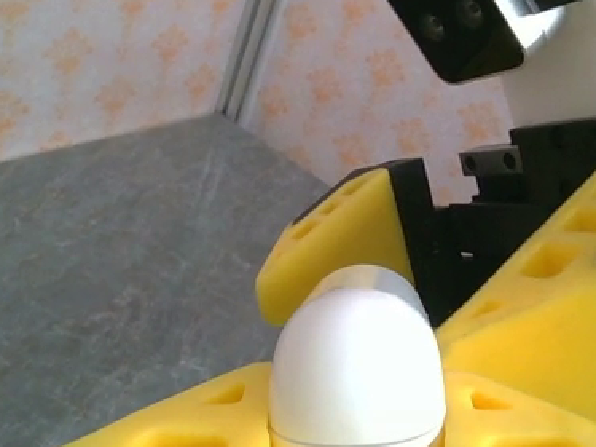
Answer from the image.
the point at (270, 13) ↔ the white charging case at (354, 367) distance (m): 0.825
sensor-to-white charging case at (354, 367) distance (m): 0.071
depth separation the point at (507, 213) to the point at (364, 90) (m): 0.612
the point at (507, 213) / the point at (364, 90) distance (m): 0.636
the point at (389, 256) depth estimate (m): 0.211
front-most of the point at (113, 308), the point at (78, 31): point at (113, 308)
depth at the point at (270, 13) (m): 0.838
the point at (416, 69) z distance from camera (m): 0.758
